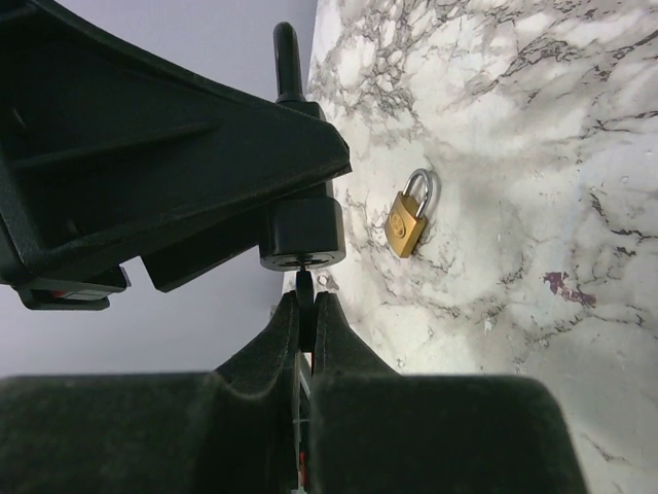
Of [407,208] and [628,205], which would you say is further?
[407,208]

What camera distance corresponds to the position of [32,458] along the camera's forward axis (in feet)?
0.098

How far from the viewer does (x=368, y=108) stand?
373mm

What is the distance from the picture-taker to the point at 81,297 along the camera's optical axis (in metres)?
0.125

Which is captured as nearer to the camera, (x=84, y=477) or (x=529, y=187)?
(x=84, y=477)

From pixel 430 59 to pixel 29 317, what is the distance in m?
0.685

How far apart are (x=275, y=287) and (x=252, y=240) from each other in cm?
57.7

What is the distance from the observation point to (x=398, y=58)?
321 mm

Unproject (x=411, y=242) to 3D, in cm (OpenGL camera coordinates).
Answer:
(5.3, 0.5, -26.9)

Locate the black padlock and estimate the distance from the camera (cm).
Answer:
[301,231], 11.8 cm

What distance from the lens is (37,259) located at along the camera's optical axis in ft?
0.272

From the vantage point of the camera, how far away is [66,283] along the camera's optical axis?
0.099m

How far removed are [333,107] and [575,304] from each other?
0.383 meters

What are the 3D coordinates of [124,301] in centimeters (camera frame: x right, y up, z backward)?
(-34.3, -8.4, -66.3)

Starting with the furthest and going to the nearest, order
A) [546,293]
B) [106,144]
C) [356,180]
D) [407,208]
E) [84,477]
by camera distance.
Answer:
[356,180] → [407,208] → [546,293] → [106,144] → [84,477]

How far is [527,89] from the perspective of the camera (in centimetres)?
18.8

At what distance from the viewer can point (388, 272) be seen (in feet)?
1.026

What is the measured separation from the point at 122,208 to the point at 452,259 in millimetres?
183

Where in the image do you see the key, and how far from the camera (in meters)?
[304, 282], 0.136 meters
